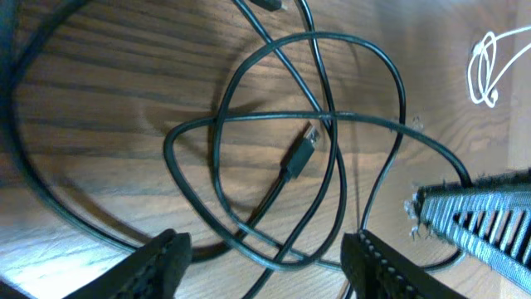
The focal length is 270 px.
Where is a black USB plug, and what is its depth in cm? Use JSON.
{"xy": [294, 162], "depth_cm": 19.0}
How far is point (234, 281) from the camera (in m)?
0.17
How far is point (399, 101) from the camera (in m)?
0.29
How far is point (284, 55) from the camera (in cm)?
18.5
